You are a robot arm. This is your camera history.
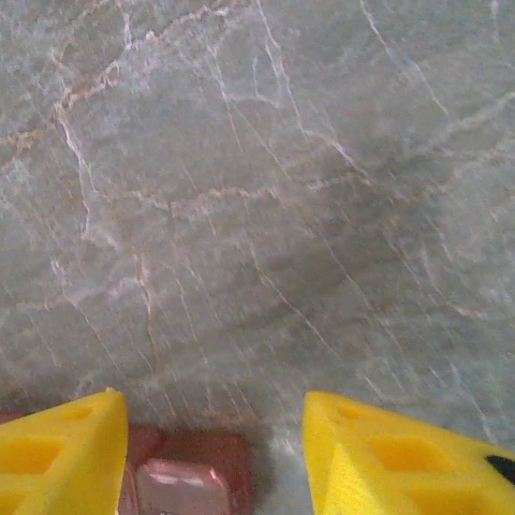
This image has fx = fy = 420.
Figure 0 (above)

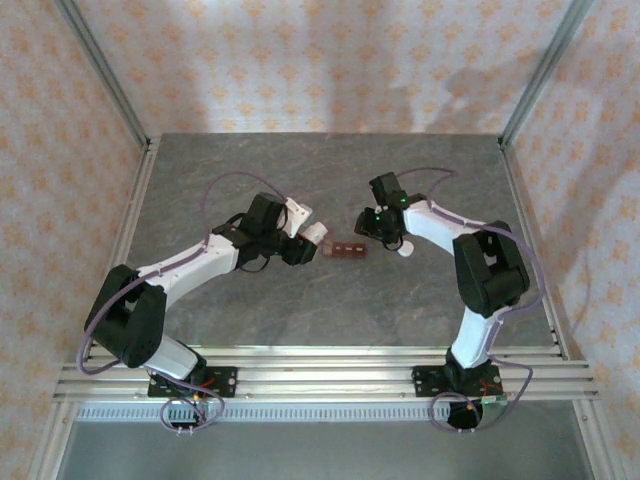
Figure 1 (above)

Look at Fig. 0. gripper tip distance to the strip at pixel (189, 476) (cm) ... 3.4
